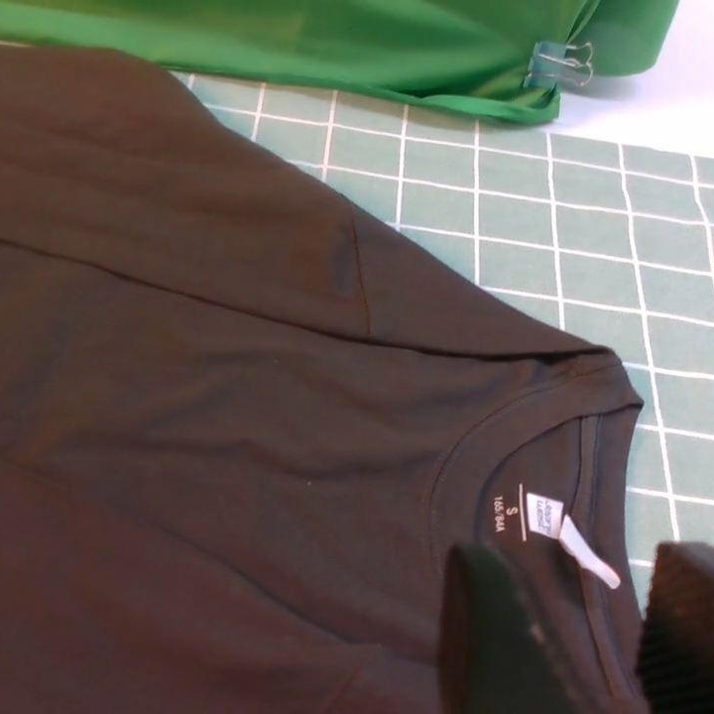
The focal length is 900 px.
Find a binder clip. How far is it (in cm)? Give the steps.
Location: (560, 65)
Endpoints: (528, 64), (592, 67)
Apparent size = √((592 − 528)² + (67 − 64)²) = 64 px
Real size ≈ 4.2 cm
Distance = focal length × real size ÷ apparent size = 900 × 4.2 ÷ 64 = 59.1 cm
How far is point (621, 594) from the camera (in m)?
0.417
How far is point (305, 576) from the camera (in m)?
0.410
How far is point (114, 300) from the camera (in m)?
0.490
